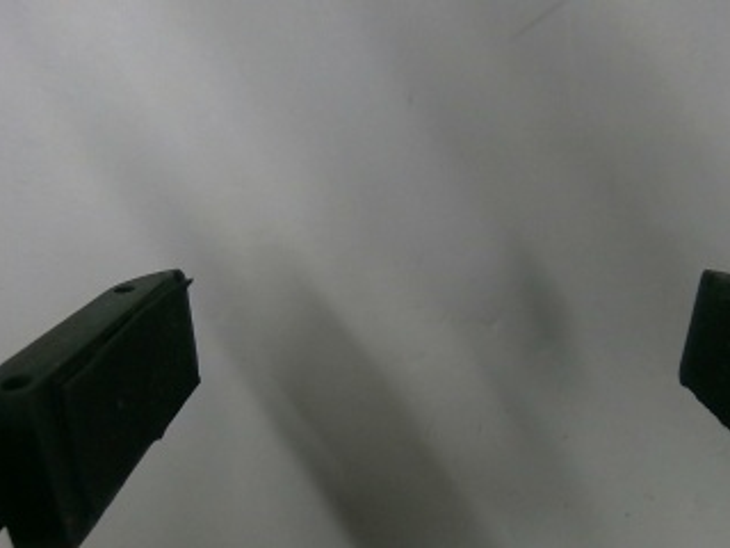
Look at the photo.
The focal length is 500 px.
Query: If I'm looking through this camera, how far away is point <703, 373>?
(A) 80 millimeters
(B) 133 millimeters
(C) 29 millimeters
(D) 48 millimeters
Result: (A)
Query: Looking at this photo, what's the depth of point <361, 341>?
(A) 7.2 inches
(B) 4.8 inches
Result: (B)
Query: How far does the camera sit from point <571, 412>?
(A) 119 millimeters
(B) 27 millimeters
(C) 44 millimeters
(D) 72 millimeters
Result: (A)
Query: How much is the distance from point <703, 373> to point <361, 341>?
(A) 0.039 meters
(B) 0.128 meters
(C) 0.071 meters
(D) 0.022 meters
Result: (C)
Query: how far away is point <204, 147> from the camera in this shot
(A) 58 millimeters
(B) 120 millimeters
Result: (B)
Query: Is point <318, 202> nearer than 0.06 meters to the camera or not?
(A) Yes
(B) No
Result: (B)
